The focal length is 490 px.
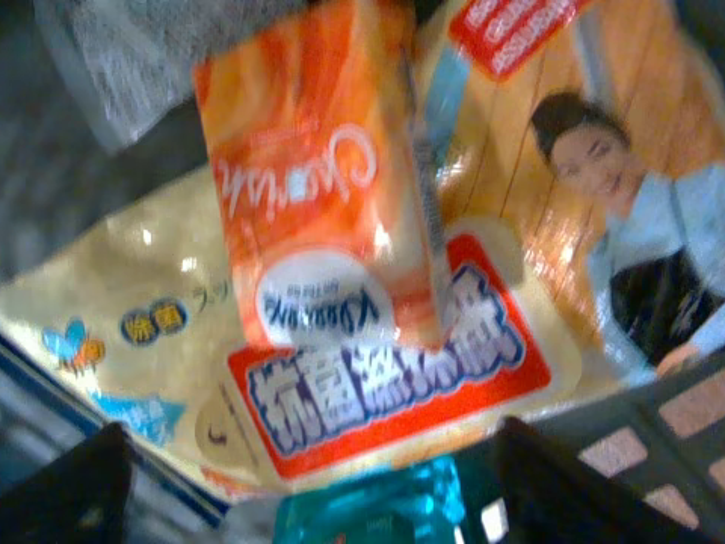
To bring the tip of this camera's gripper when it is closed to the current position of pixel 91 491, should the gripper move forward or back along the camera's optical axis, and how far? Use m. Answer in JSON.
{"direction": "back", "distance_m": 0.019}

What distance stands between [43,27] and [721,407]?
230mm

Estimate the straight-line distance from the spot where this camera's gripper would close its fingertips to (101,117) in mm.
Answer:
121

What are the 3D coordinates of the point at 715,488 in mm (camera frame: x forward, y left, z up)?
(149, -101, -62)

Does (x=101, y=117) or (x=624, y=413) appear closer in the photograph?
(x=101, y=117)

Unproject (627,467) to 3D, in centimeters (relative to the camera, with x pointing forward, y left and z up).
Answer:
(16.6, -8.6, -6.4)

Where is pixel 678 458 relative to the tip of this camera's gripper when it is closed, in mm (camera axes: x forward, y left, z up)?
(64, -107, -23)

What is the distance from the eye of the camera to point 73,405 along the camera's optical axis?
19.8 centimetres

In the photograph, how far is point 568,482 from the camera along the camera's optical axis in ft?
0.24

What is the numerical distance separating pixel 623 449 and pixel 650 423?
1.2cm

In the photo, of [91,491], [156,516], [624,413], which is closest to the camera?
[91,491]

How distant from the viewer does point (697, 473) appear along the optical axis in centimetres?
15.4

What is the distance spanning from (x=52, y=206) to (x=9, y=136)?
25 millimetres

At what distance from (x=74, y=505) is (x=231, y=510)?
0.17 metres

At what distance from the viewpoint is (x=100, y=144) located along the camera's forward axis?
0.498 ft

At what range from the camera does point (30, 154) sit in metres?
0.15

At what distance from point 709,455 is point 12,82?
0.780 feet

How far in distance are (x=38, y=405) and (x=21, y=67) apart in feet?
0.46

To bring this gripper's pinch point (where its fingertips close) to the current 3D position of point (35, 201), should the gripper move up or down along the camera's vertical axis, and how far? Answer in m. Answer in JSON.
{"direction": "up", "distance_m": 0.058}

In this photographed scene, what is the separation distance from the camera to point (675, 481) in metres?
0.16

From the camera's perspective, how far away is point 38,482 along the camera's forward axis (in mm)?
65

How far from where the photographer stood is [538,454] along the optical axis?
0.272 ft

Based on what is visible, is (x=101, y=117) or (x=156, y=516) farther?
(x=156, y=516)

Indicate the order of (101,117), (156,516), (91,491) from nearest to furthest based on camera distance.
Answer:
(91,491)
(101,117)
(156,516)

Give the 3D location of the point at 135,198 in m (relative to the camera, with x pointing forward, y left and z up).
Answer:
(0.160, 0.078, 0.025)

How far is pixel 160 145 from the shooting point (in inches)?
5.99
